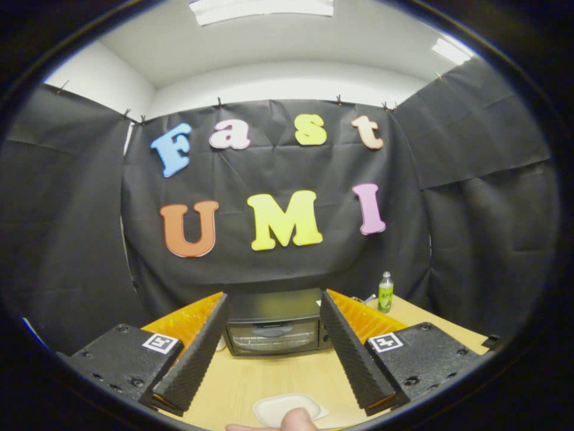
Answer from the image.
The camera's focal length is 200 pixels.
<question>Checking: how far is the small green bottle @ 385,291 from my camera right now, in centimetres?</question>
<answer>That's 62.5 centimetres.</answer>
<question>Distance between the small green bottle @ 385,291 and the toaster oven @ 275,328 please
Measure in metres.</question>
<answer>Just about 0.457 metres.</answer>
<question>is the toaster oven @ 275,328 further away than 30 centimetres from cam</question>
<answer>yes</answer>
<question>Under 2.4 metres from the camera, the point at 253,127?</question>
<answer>yes</answer>
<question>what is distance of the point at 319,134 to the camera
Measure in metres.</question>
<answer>1.077 metres, roughly.</answer>
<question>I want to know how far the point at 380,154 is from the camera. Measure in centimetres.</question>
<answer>108.4 centimetres.</answer>
